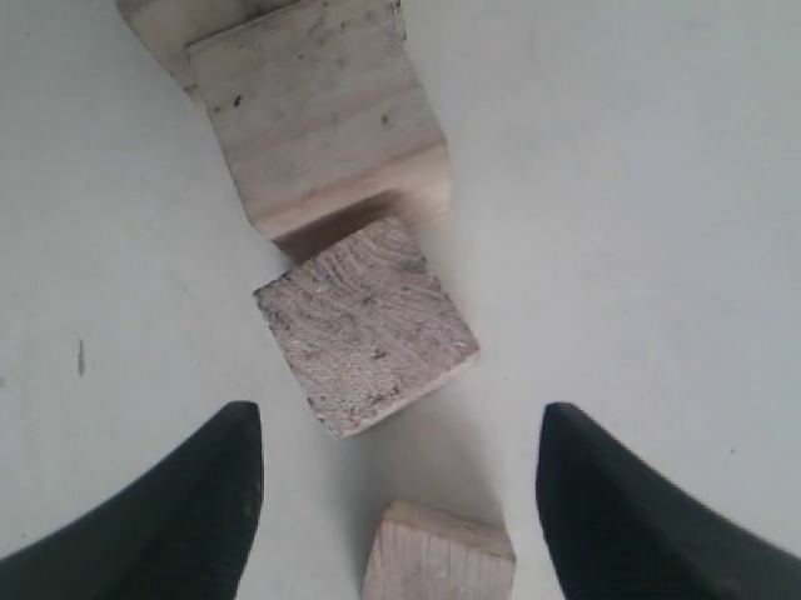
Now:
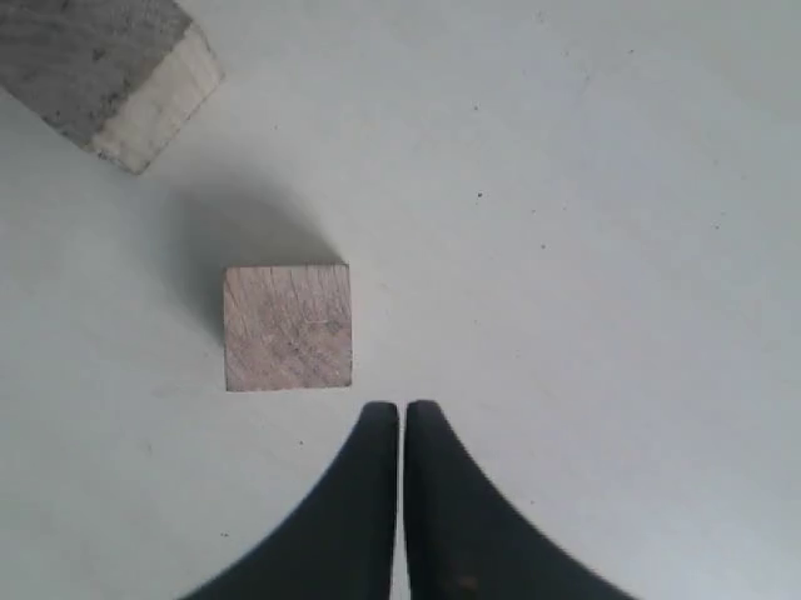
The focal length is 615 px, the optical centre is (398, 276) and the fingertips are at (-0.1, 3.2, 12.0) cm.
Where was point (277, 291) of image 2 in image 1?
[429, 565]
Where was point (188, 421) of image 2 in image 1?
out of view
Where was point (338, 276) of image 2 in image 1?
[501, 572]
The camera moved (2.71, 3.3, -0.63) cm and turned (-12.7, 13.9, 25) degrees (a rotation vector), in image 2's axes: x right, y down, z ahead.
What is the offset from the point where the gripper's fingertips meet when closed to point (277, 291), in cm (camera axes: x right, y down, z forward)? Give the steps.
Same point in image 1: (429, 565)
Lens distortion: small
With the camera's turn undone = (429, 565) rotated by (12.7, -13.9, -25) degrees = (369, 409)
Disparity in y = 409 - 291 = 118 px
Pixels from centre = 409 - 276 = 133 px
Depth = (focal length × move down - pixels from centre × move ahead) / disparity = (615 × 3.3 - 133 × (-0.63)) / 118 = (2029.5 - (-83.79)) / 118 = 2113.29 / 118 = 17.9 cm
Right of the camera = (x - centre x) × depth / focal length = (277 - 398) × 17.9 / 615 = -3.5 cm
Down from the camera = (y - centre y) × depth / focal length = (291 - 276) × 17.9 / 615 = 0.4 cm
Offset = (right, down, depth) - fingertips = (-3.5, 0.4, 17.9) - (-0.1, 3.2, 12.0) = (-3.4, -2.8, 5.9) cm
Between the fingers? no
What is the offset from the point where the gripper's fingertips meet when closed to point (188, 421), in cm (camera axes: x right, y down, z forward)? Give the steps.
Same point in image 1: out of view, so can't triangulate
Estimated depth ≈ 22.7 cm
Right of the camera = (x - centre x) × depth / focal length = (188 - 398) × 22.7 / 615 = -7.8 cm
Down from the camera = (y - centre y) × depth / focal length = (421 - 276) × 22.7 / 615 = 5.4 cm
Offset = (right, down, depth) - fingertips = (-7.8, 5.4, 22.7) - (-0.1, 3.2, 12.0) = (-7.7, 2.2, 10.7) cm
Between the fingers? no
